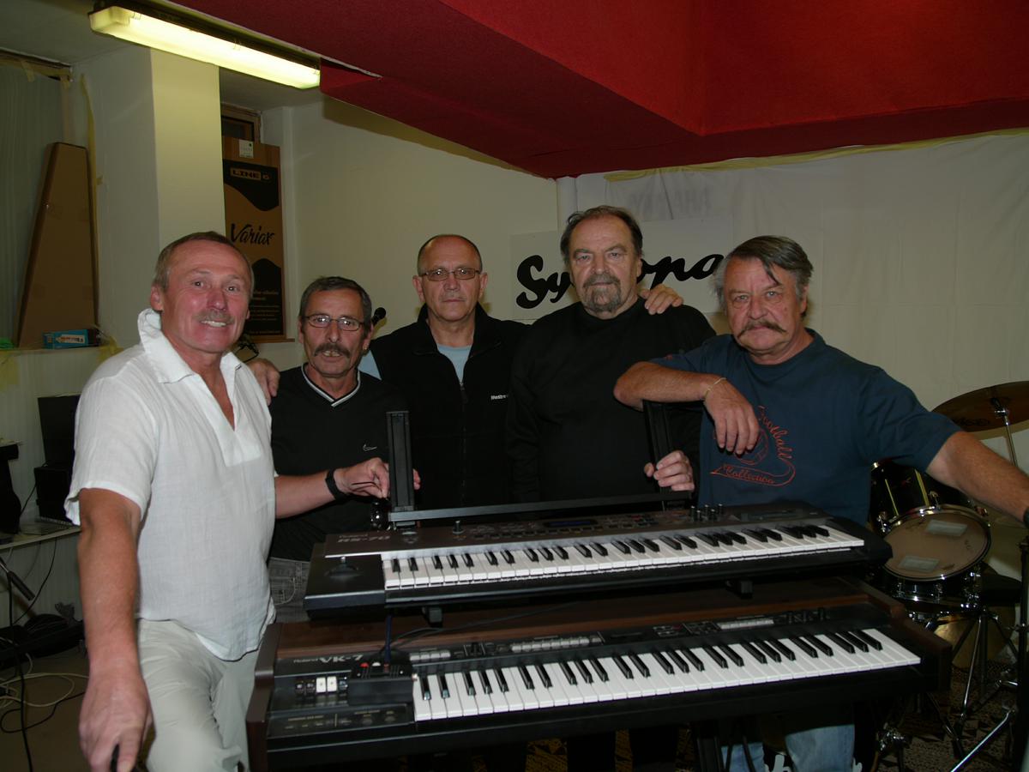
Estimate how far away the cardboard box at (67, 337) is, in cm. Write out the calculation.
Edge pixels: (42, 341), (98, 337)
Real size ≈ 25.3 cm
Apparent size = √((98 − 42)² + (341 − 337)²) = 56 px
Focal length ≈ 830 px
Depth = focal length × real size / apparent size = 830 × 25.3 / 56 = 375.0 cm
